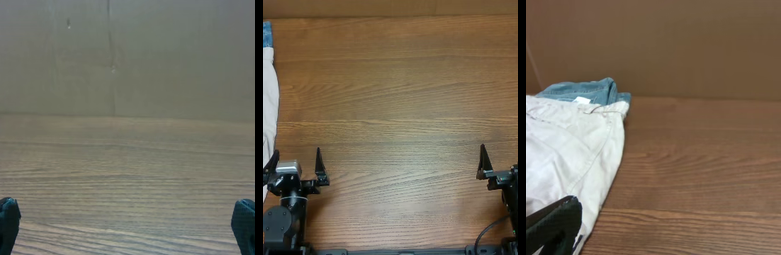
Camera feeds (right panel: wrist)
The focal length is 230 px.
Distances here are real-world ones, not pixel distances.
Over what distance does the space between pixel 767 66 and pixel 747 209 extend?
0.391 meters

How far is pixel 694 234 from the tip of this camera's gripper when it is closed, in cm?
19.8

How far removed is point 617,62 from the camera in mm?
610

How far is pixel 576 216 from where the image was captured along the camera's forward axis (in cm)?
9.9

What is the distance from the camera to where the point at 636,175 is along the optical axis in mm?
365

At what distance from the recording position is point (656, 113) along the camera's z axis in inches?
21.37

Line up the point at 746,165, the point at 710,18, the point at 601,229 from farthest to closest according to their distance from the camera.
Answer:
the point at 710,18 > the point at 746,165 > the point at 601,229

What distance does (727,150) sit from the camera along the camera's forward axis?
40.0 cm

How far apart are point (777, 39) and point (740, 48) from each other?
8.6cm

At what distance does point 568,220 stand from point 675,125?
15.95 inches

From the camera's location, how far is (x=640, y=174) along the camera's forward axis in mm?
366

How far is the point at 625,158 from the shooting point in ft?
1.330

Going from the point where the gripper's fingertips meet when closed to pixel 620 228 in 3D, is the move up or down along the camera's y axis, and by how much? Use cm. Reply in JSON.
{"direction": "down", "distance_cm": 8.8}

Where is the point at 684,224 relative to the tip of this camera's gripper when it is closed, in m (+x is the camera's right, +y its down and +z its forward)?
(0.024, 0.085, 0.185)

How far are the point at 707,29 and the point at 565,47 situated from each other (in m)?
0.357

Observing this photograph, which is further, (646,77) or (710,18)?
(646,77)

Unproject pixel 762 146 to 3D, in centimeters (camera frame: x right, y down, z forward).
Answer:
(20.1, 3.5, 40.1)

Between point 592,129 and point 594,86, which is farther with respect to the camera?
point 594,86

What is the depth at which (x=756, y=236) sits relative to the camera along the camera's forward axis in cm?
25.3

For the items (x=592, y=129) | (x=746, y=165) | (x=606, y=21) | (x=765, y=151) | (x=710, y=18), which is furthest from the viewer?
(x=606, y=21)

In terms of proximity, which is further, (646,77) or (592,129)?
(646,77)

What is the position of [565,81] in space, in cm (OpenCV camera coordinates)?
(-23.6, -12.5, 67.3)

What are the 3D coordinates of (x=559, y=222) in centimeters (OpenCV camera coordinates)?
(-3.2, 3.4, 8.7)

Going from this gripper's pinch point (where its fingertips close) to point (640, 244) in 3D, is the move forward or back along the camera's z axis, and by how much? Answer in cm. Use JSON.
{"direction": "forward", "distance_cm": 17.0}

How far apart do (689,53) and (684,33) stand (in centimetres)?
4.7

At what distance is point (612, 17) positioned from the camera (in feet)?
1.823

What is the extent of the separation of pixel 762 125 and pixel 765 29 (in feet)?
0.734
